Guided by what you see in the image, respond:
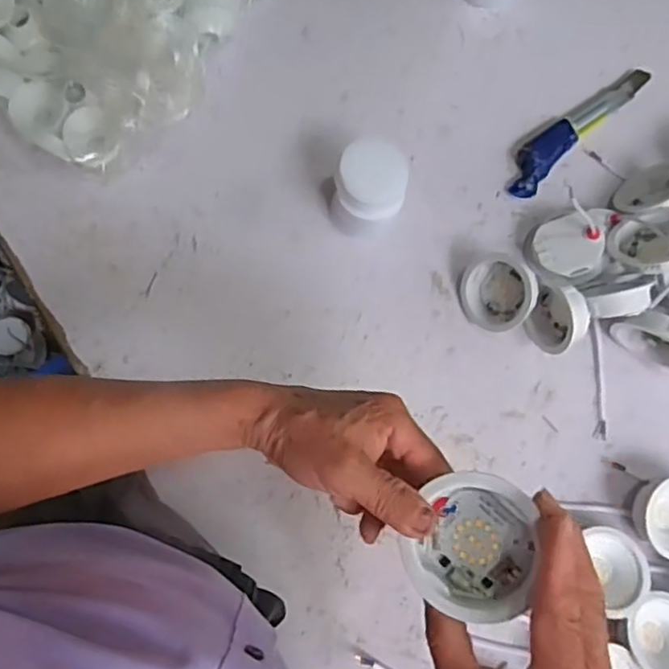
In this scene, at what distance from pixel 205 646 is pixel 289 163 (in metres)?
0.483

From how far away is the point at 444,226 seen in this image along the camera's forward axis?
0.664m

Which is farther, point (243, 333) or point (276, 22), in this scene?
point (276, 22)

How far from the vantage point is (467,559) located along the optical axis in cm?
35.1

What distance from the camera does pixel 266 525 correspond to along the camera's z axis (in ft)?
1.933

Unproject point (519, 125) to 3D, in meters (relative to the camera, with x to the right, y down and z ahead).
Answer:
(0.190, -0.220, 0.701)

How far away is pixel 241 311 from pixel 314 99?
24.6 cm

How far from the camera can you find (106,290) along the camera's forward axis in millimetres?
608

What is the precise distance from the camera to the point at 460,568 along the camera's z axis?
1.148 ft

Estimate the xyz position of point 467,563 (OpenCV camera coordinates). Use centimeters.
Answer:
(6.9, 12.2, 35.0)

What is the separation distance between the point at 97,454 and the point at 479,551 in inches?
8.42

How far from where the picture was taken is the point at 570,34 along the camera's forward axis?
73.5 cm

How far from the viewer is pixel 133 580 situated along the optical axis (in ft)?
1.183

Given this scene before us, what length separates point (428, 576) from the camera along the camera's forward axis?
33.6cm

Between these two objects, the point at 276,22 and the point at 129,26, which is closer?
the point at 129,26

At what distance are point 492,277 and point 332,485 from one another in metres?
0.364

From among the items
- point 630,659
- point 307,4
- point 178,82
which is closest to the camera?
point 630,659

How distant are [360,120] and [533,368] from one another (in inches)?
12.16

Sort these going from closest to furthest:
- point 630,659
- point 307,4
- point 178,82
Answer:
point 630,659, point 178,82, point 307,4

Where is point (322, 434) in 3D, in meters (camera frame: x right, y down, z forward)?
(-0.008, 0.052, 0.330)

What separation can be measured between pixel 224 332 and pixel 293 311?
71 millimetres

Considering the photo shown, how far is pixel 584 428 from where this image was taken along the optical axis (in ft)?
2.114

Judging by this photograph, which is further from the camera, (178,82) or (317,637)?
(178,82)
